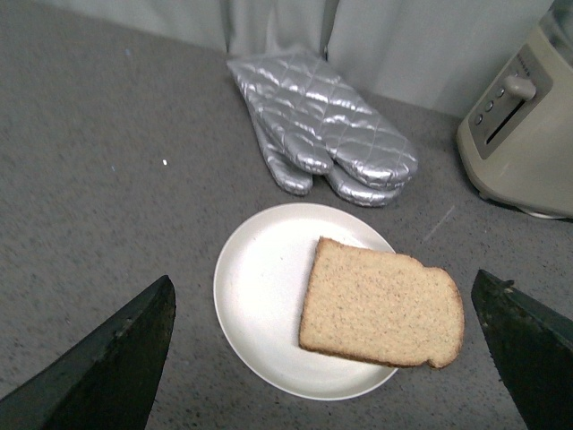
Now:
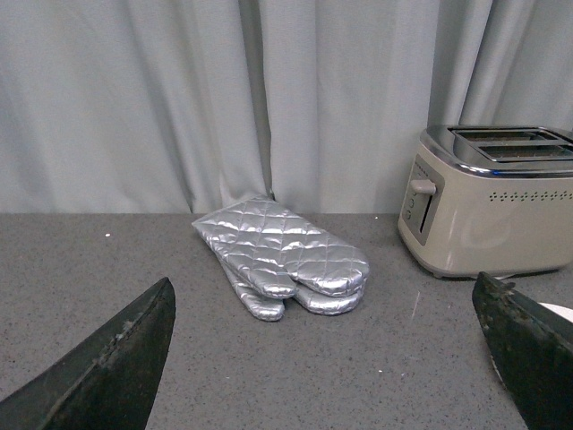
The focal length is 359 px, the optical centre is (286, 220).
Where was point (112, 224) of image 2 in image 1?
[134, 41]
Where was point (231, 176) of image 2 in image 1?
[284, 17]
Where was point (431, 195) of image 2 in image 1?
[523, 101]
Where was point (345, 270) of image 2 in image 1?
[391, 162]
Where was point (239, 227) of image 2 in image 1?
[280, 81]
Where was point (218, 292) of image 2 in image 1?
[243, 149]
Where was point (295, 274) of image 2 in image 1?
[333, 151]
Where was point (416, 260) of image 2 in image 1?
[467, 173]
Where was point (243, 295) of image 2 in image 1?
[270, 158]
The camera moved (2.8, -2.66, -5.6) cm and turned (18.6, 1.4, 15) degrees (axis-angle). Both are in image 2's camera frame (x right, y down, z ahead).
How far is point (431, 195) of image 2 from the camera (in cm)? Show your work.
Match in image 1: (523, 101)
Lens distortion: small
Corrected for the turn = (523, 101) rotated by (-18.6, -1.4, -15) degrees = (473, 171)
Shift in x = 473 − 431 = 42 px
Pixels from centre = 473 − 286 = 187 px
Depth = (focal length × move right − pixels from centre × move ahead) ÷ shift = (359 × 2.8 − 187 × (-5.6)) ÷ 42 = (1005.2 − (-1047.2)) ÷ 42 = 2052.4 ÷ 42 = 48.9 cm
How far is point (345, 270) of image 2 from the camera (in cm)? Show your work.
Match in image 1: (391, 162)
Lens distortion: small
Corrected for the turn = (391, 162) rotated by (-18.6, -1.4, -15) degrees = (377, 254)
Shift in x = 377 − 345 = 32 px
Pixels from centre = 377 − 286 = 91 px
Depth = (focal length × move right − pixels from centre × move ahead) ÷ shift = (359 × 2.8 − 91 × (-5.6)) ÷ 32 = (1005.2 − (-509.6)) ÷ 32 = 1514.8 ÷ 32 = 47.3 cm
